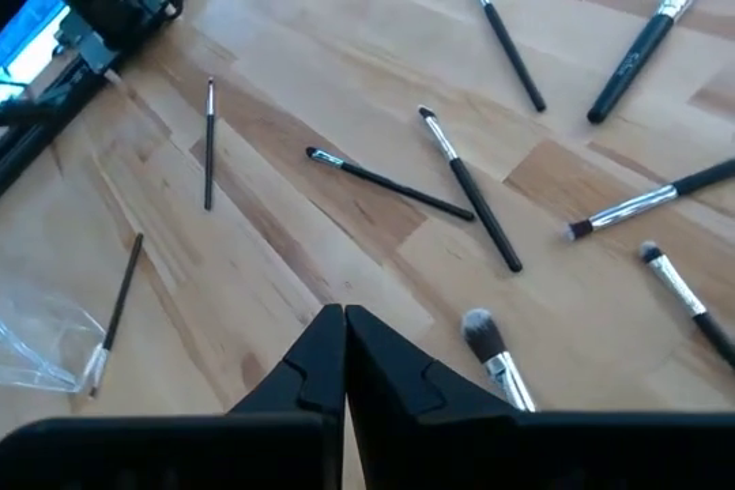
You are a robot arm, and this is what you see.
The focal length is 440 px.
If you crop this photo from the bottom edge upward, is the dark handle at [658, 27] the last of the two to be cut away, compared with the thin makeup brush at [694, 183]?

yes

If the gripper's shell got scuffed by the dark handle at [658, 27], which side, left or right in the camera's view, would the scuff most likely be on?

right

